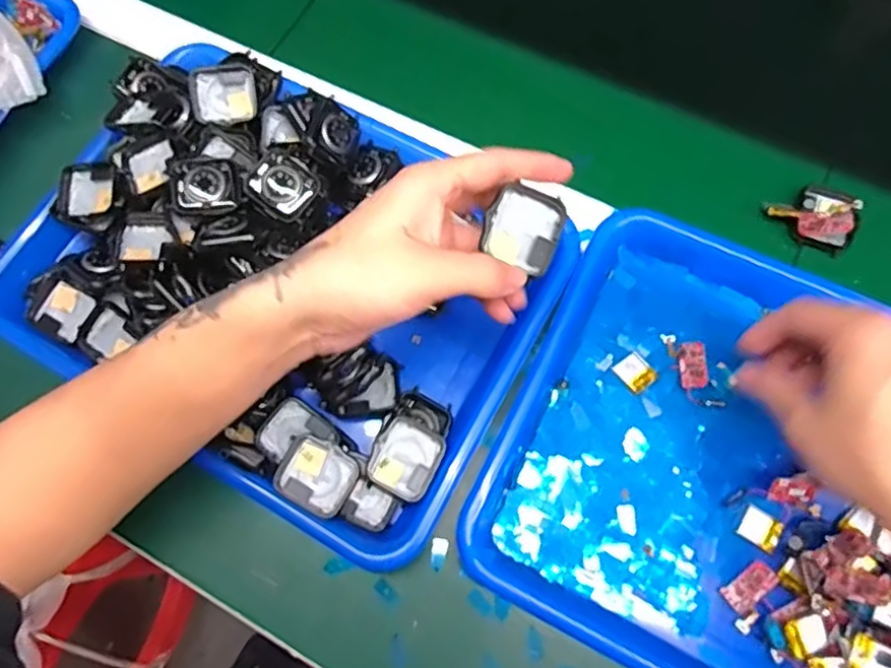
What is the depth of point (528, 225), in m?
0.318
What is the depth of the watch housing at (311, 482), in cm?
37.0
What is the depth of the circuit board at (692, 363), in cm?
39.6
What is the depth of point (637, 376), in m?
0.397
